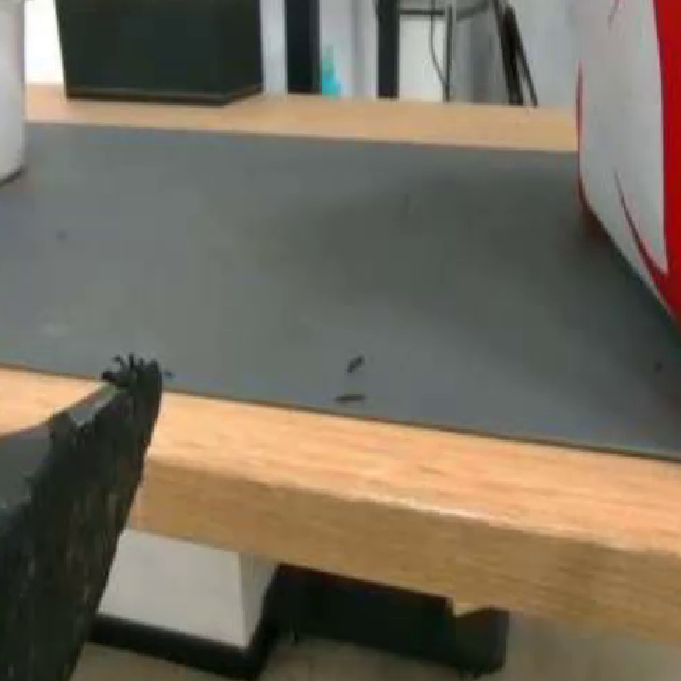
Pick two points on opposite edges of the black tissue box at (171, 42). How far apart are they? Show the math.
Real span ≈ 22.7 cm
Endpoints: (60, 42), (260, 42)
Span in the image = 260 − 60 = 200 px
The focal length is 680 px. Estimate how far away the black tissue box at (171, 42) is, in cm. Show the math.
Depth = focal length × real span ÷ span in the image = 680 × 22.7 ÷ 200 = 77.2 cm
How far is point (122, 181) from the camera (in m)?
0.502
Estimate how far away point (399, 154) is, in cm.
57.6
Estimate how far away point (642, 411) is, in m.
0.244
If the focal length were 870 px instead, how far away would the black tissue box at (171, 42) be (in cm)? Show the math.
Depth = focal length × real span ÷ span in the image = 870 × 22.7 ÷ 200 = 98.7 cm
